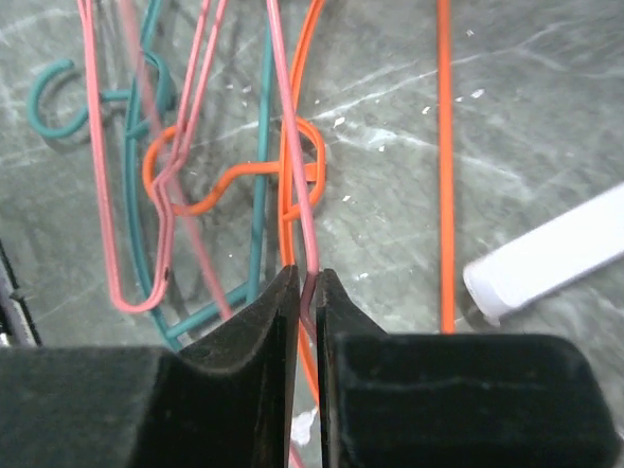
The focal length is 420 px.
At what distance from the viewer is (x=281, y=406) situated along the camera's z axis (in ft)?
0.330

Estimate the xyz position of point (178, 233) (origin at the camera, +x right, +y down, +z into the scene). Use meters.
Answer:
(-0.087, 0.000, 0.273)

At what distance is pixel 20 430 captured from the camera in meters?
0.030

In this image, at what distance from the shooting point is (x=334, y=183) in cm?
25.2

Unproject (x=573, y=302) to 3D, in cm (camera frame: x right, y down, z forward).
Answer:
(13.7, 3.6, 21.3)

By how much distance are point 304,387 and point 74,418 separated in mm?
223

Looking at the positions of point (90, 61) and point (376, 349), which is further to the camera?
point (90, 61)

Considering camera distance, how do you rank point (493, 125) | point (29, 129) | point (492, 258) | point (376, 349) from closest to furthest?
1. point (376, 349)
2. point (492, 258)
3. point (493, 125)
4. point (29, 129)

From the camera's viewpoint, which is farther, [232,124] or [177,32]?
[177,32]

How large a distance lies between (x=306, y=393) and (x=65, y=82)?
0.283 m

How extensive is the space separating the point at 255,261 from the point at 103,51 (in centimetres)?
20.2

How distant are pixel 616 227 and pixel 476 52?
0.410ft

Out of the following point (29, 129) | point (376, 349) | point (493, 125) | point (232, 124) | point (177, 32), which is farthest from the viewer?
point (29, 129)

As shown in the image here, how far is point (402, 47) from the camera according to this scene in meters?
0.253

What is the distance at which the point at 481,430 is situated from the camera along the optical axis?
2.9 cm

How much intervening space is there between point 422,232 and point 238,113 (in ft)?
0.462

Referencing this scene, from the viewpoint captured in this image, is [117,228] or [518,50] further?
[117,228]

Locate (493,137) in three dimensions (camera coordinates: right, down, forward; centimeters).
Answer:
(10.4, -5.5, 23.3)

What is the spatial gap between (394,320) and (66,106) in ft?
0.918

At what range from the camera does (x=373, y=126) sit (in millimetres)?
251

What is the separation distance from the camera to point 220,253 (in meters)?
0.264

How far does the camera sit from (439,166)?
0.781ft

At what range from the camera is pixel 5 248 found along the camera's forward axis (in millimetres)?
306
